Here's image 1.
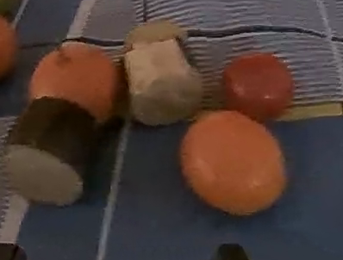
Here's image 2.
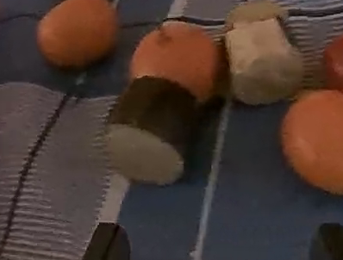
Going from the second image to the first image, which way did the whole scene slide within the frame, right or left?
left

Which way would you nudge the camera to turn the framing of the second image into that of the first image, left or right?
right

